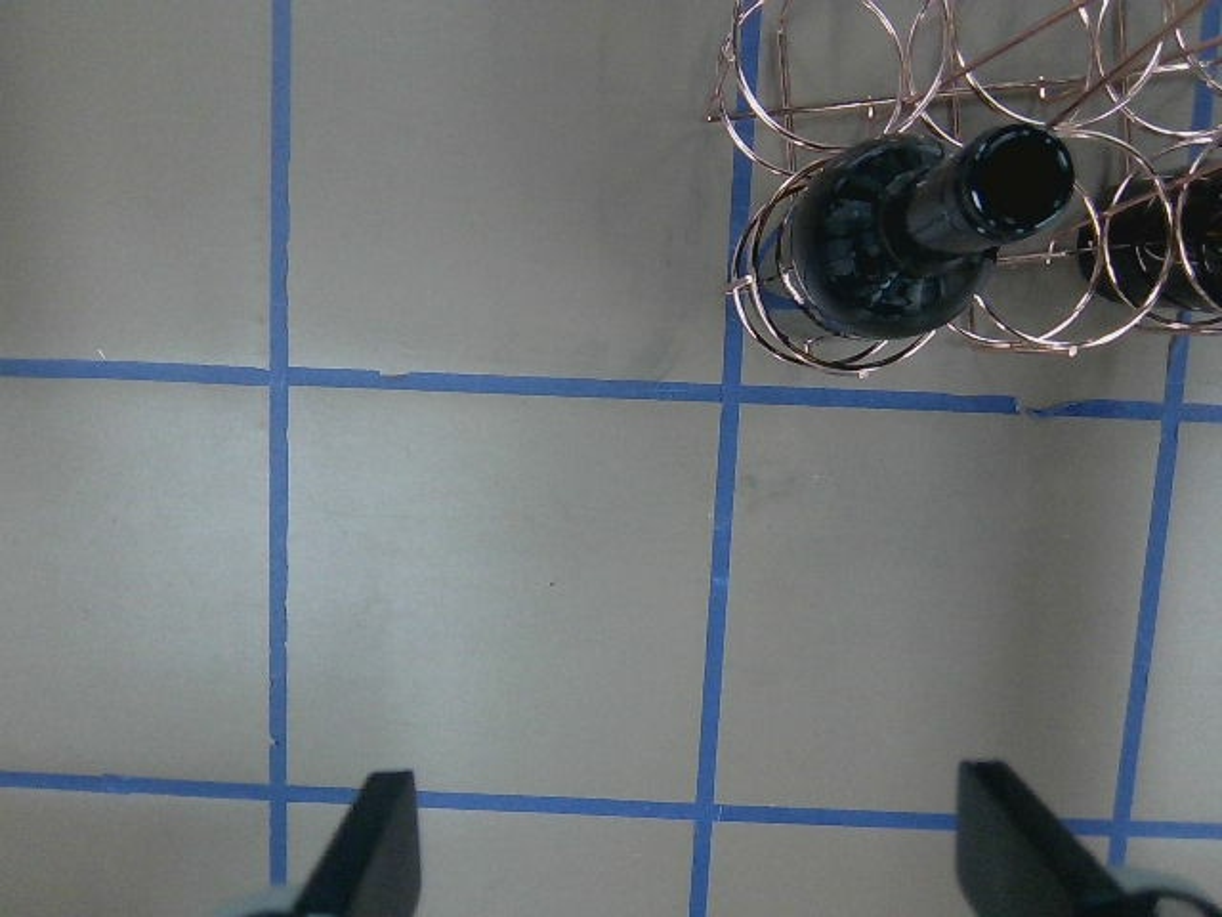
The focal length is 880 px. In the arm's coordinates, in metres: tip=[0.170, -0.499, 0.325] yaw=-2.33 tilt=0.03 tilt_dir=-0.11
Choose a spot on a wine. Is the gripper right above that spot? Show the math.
Wine: at (902, 224)
Spot straight below the gripper: (651, 525)
Offset right in the picture ≈ 0.075 m
Offset up in the picture ≈ 0.123 m
Picture right, in the arm's axes = (cos(yaw), sin(yaw)) = (cos(-2.33), sin(-2.33)) = (-0.688, -0.725)
Picture up, in the arm's axes = (-sin(yaw), cos(yaw)) = (0.725, -0.688)
Move = offset right · picture right + offset up · picture up = 0.075 · (-0.688, -0.725) + 0.123 · (0.725, -0.688) = (0.038, -0.139) m
Goal = tip + move = (0.170, -0.499) + (0.038, -0.139) = (0.208, -0.638) m
Length of the move = √(0.038² + (-0.139)²) = 0.144 m
Lined up (within 0.02 m)? 0.144 ≥ 0.02, so no
